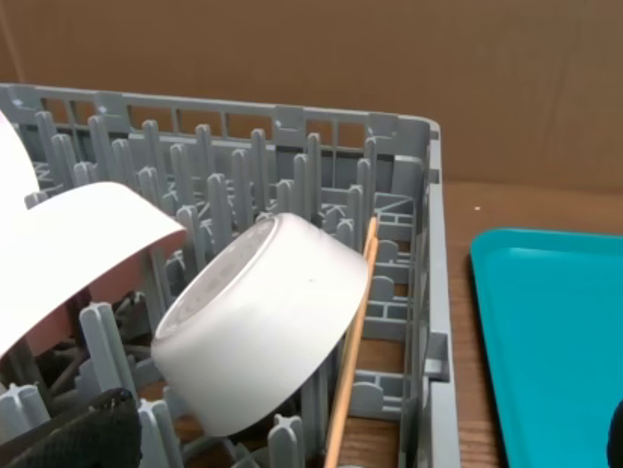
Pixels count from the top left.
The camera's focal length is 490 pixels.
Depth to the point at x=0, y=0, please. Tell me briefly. The depth is 634mm.
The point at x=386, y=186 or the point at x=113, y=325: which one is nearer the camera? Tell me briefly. The point at x=113, y=325, by the look of it.
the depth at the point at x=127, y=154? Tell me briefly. Roughly 493mm from the viewpoint.
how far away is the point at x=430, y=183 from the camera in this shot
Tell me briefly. It's 352mm away.
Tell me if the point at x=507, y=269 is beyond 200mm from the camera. yep
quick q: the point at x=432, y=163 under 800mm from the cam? yep
